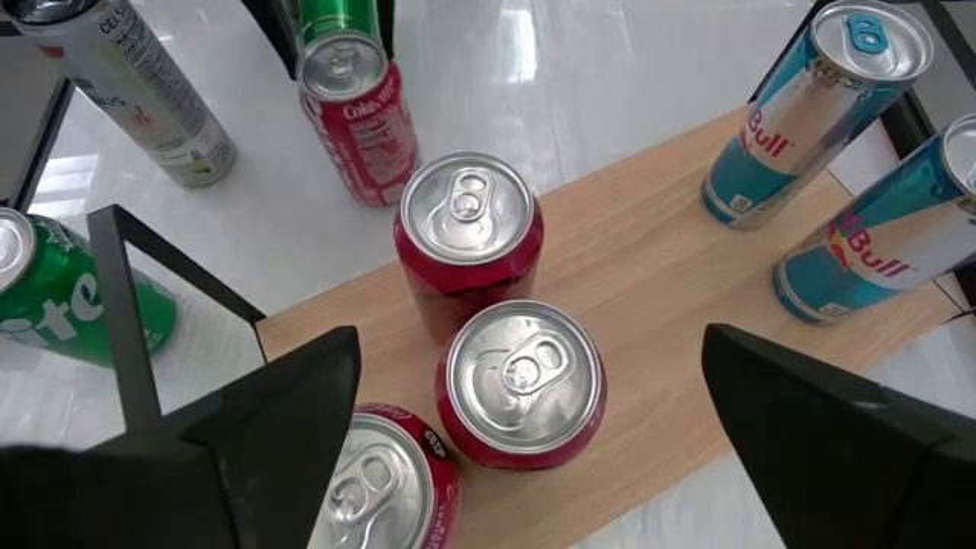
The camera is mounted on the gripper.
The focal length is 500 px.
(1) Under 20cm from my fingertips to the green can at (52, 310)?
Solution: Nope.
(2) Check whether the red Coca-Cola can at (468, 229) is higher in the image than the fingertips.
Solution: Yep.
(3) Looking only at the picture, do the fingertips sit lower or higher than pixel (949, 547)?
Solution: The fingertips are higher in the picture.
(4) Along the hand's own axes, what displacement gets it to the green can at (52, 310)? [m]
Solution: The gripper should go 0.242m to the left, 0.055m down and 0.141m forward.
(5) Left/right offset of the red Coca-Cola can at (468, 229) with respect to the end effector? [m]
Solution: Should be 0.018m to the left.
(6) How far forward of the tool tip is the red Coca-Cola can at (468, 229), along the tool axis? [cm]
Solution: It's 9.6cm.
